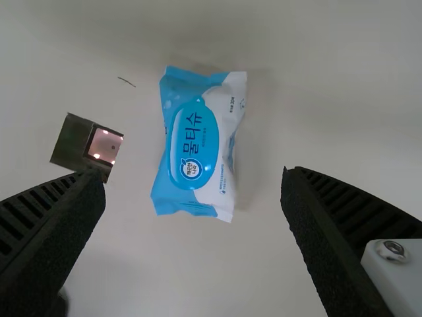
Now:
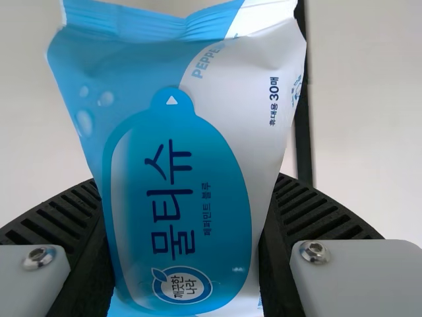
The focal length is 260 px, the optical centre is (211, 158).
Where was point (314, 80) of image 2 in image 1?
out of view
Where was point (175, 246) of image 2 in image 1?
moved
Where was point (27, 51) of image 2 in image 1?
[287, 64]
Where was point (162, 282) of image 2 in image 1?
moved
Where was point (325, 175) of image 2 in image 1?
out of view
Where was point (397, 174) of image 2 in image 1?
out of view
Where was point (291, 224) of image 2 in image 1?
on the gripper
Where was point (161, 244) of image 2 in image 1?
moved
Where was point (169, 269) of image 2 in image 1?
moved
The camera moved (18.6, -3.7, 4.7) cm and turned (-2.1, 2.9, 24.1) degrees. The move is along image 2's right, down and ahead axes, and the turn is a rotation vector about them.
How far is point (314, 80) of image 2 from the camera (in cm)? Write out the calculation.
Same point in image 1: out of view, so can't triangulate
Estimated depth ~ 24.3 cm
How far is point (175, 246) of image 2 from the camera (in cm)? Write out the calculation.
Same point in image 1: it moved, so can't triangulate
Estimated depth ~ 7.8 cm
